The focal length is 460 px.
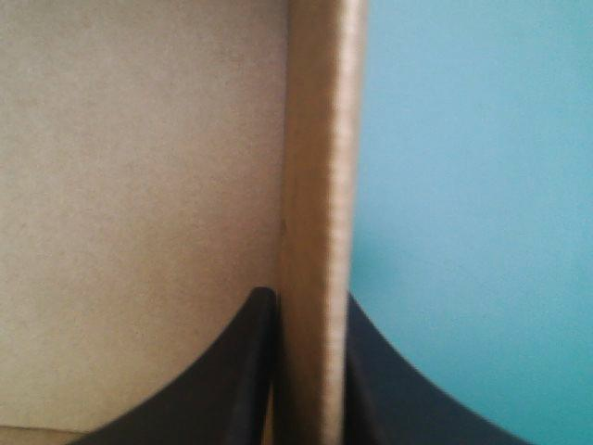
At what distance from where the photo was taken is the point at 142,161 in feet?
0.488

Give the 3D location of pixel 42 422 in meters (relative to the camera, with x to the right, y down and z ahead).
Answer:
(-0.090, 0.078, 0.163)

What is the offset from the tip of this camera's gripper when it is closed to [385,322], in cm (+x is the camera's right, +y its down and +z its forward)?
(3.5, 1.7, 6.4)

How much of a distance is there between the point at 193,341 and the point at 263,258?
0.125ft

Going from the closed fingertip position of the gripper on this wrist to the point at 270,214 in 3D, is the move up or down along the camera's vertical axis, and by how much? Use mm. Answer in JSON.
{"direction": "up", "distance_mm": 28}

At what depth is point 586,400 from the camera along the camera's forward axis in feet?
0.636

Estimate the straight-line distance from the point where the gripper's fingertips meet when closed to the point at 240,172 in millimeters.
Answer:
54

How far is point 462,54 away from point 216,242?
121 mm

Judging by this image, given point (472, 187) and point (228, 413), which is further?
point (472, 187)

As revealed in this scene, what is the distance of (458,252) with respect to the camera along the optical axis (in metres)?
0.187

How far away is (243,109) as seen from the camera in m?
0.148

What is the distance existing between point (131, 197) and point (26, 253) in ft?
0.128

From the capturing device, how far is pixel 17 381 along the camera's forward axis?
0.522 ft

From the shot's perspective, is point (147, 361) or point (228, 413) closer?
point (228, 413)

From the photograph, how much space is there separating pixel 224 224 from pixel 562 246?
13.8cm

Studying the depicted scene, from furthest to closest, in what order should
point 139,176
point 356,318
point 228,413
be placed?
point 139,176
point 356,318
point 228,413

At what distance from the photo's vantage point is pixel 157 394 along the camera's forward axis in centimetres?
7.2

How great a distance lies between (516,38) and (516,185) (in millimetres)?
59

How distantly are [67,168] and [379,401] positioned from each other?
0.407 feet

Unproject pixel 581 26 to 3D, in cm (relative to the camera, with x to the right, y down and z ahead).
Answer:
(11.5, -7.0, 18.5)

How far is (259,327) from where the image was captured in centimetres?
9.6

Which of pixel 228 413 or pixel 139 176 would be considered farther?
pixel 139 176

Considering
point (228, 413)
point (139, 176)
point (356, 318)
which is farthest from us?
point (139, 176)

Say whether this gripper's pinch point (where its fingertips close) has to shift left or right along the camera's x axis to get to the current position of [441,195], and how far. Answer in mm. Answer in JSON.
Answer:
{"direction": "right", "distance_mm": 58}

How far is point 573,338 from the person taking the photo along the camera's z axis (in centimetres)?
19.1

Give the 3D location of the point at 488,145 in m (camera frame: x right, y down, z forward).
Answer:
(0.078, -0.022, 0.185)

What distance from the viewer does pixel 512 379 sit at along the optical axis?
0.191 m
